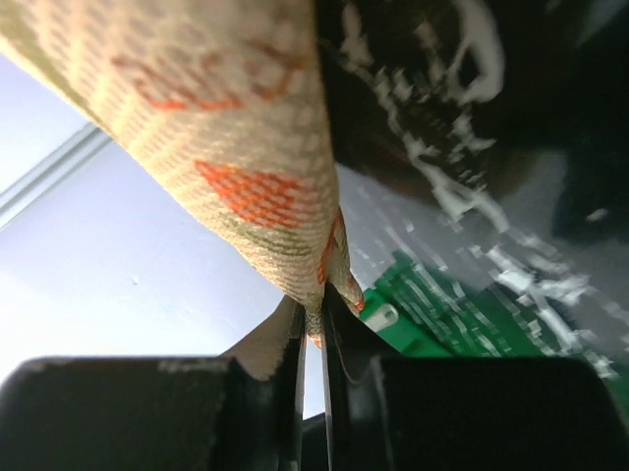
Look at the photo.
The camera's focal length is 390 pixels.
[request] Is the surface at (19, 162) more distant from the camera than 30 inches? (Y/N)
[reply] N
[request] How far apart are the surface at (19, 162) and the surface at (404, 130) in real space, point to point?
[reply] 22.5 inches
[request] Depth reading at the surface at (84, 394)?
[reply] 1.3 inches
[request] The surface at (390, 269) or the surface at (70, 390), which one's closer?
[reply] The surface at (70, 390)
